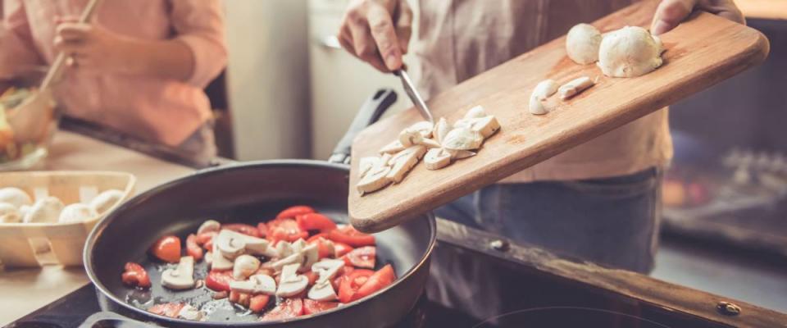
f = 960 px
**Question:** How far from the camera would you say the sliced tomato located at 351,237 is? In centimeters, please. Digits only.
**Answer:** 93.9

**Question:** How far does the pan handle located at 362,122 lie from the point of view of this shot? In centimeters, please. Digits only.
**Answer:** 99.5

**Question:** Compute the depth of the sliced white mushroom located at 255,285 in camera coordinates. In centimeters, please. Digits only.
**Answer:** 84.5

